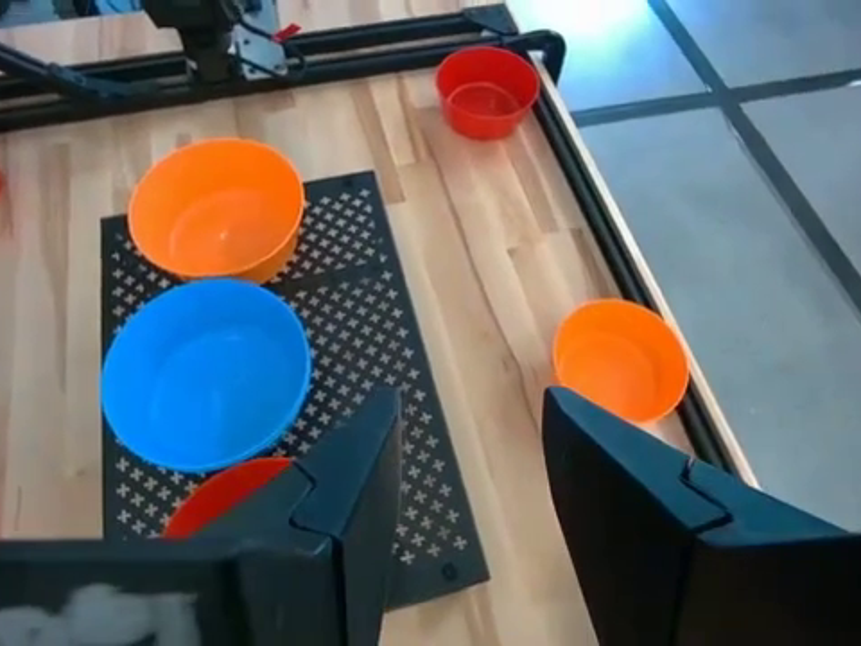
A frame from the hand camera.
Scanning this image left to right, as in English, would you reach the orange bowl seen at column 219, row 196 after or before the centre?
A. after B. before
B.
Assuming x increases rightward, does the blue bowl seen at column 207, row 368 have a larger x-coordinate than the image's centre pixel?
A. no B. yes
A.
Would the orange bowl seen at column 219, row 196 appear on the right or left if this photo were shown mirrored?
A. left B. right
B.
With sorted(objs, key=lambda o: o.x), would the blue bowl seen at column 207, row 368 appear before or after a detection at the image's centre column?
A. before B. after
A.
